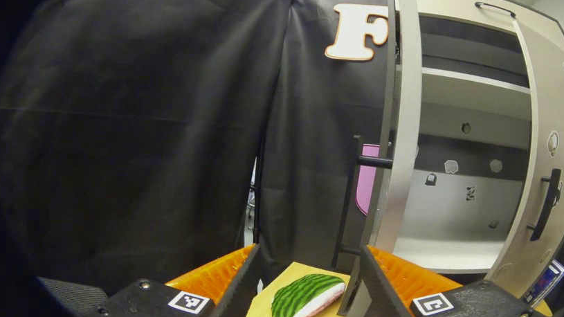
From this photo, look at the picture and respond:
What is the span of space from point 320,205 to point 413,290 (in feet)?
2.344

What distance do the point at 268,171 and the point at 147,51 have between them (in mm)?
646

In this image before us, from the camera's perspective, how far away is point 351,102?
671 mm

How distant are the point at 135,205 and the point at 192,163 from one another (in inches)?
8.80

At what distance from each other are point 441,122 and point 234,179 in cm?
71.2

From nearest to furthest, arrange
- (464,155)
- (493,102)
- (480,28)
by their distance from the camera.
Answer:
(480,28), (493,102), (464,155)

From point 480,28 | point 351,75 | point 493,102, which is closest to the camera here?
point 480,28

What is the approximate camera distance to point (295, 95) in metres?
0.770

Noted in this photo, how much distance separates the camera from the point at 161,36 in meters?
0.445

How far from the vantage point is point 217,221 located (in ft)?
2.374

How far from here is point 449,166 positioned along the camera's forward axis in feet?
1.738

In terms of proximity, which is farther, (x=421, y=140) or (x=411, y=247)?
(x=421, y=140)

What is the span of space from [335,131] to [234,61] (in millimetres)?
428

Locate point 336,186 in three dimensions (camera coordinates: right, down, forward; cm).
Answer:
(18.4, 11.0, 73.2)

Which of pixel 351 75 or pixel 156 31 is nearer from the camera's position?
pixel 156 31

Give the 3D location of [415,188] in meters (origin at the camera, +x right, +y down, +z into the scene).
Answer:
(0.411, 0.112, 0.593)

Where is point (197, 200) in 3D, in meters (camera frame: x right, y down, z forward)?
(-0.268, 0.148, 0.650)

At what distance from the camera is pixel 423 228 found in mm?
556

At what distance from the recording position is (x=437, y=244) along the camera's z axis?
435 millimetres

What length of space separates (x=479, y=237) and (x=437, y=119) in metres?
0.448

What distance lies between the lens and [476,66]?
0.436 meters

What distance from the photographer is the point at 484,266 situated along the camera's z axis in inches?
10.72

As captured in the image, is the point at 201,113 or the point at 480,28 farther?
the point at 201,113
